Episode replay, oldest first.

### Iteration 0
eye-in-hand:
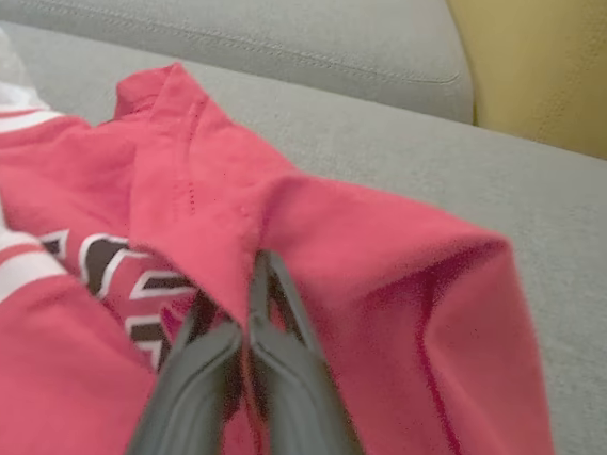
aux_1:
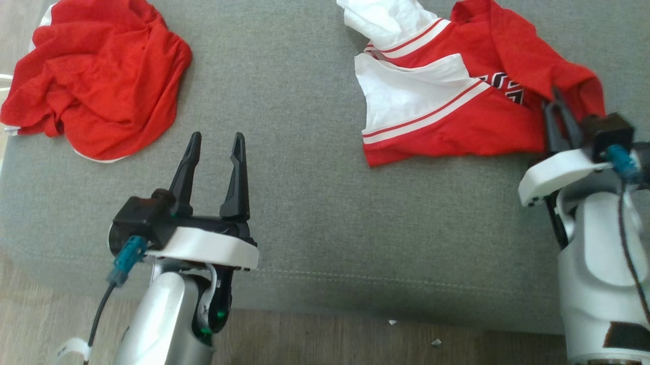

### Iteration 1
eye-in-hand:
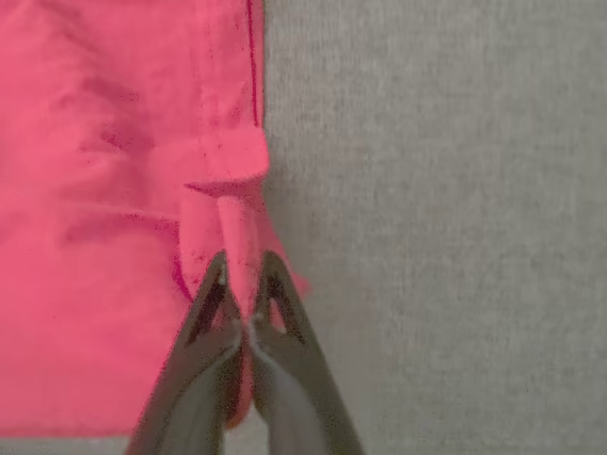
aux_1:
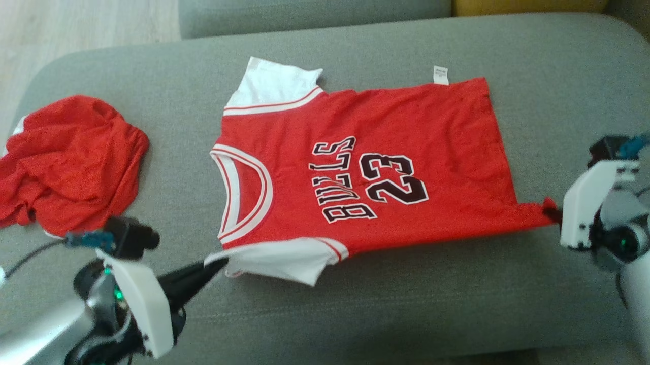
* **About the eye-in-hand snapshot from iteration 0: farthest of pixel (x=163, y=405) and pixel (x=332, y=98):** Pixel (x=332, y=98)
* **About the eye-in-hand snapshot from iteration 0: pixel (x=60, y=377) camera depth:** 12.0 cm
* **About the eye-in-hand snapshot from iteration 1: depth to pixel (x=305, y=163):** 16.4 cm
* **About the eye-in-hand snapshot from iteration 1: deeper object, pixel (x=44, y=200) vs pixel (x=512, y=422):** Pixel (x=512, y=422)
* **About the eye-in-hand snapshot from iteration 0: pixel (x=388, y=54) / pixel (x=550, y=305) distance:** 37.1 cm
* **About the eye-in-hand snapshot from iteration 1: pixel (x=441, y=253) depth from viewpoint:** 16.8 cm
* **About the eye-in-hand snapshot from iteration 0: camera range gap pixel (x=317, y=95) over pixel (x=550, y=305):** 13.6 cm
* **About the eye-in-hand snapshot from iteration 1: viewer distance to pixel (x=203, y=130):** 16.1 cm
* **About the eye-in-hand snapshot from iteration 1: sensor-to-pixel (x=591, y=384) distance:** 17.3 cm
